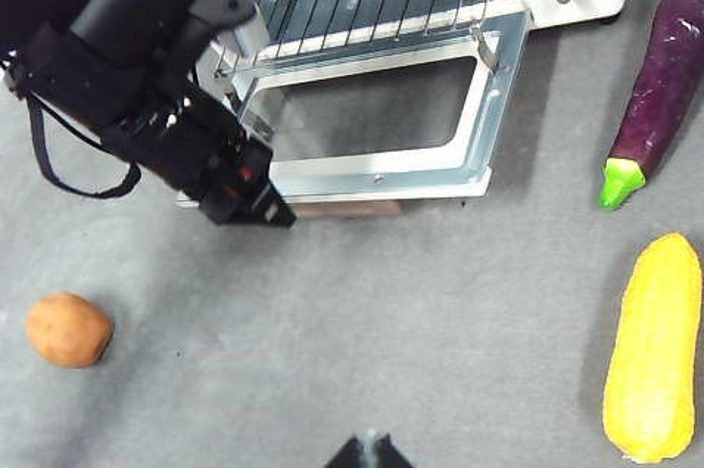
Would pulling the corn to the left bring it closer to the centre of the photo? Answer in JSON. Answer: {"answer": "yes"}
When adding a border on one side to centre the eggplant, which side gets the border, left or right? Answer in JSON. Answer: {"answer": "right"}
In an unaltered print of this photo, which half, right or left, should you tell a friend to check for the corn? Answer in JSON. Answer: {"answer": "right"}
